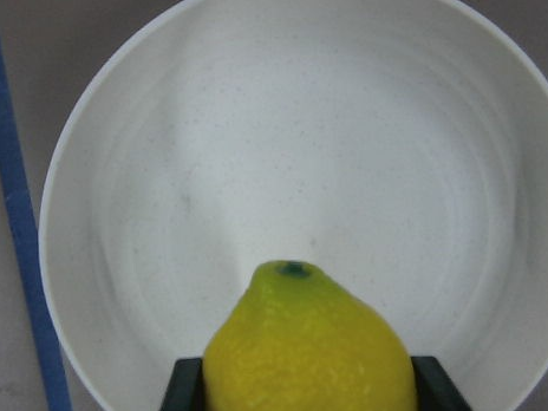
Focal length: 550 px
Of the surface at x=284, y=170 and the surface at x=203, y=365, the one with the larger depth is the surface at x=284, y=170.
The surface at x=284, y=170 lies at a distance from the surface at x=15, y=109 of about 104 mm.
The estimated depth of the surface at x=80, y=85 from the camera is 203 mm.
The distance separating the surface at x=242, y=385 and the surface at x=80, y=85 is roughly 133 mm.
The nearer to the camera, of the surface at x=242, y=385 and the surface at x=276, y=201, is the surface at x=242, y=385.
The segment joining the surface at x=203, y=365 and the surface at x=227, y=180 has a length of 86 mm.
